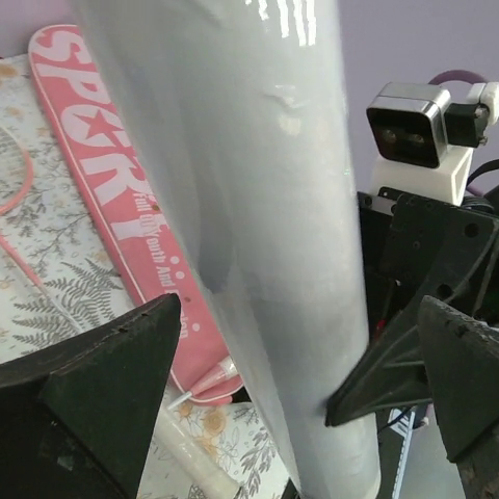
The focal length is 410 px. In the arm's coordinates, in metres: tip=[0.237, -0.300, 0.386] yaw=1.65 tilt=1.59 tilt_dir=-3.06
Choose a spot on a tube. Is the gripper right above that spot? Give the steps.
Tube: pixel (229, 96)
Spot straight below the gripper: (295, 305)
Gap right in the picture ≈ -0.051 m
Gap up in the picture ≈ 0.002 m
Picture right, in the arm's axes = (cos(yaw), sin(yaw)) = (cos(1.65), sin(1.65)) = (-0.079, 0.997)
Picture up, in the arm's axes = (-sin(yaw), cos(yaw)) = (-0.997, -0.079)
Move = gap right × picture right + gap up × picture up = -0.051 × (-0.079, 0.997) + 0.002 × (-0.997, -0.079) = (0.002, -0.051) m
Target = tip + move = (0.237, -0.300) + (0.002, -0.051) = (0.239, -0.351) m
Length of the move = √(0.002² + (-0.051)²) = 0.051 m
Lined up (within 0.02 m)? 0.051 ≥ 0.02, so no
